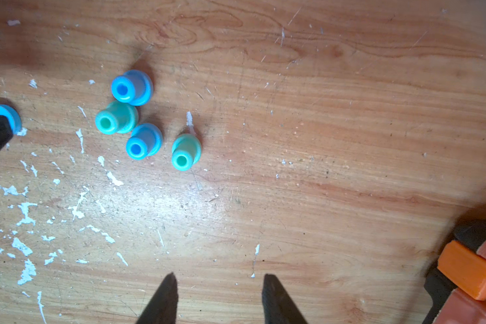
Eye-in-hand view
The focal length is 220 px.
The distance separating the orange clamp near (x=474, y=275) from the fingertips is 26 centimeters.
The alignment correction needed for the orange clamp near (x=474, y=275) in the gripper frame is 23 centimeters to the right and 9 centimeters down.
